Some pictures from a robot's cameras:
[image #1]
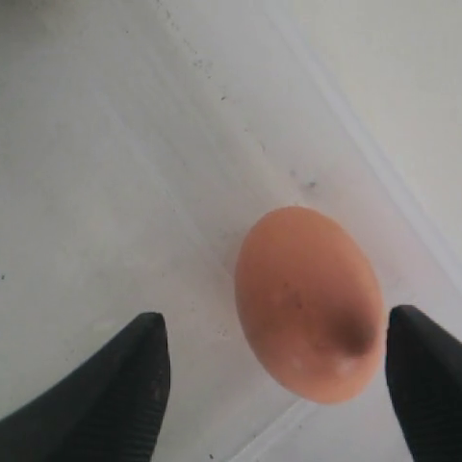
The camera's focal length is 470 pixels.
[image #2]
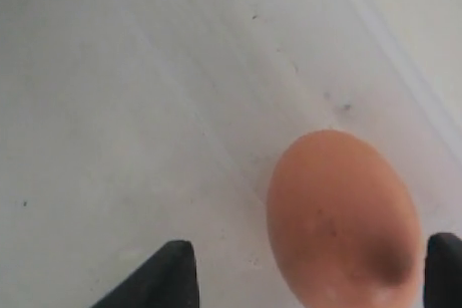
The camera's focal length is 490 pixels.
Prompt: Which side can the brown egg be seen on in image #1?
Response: right

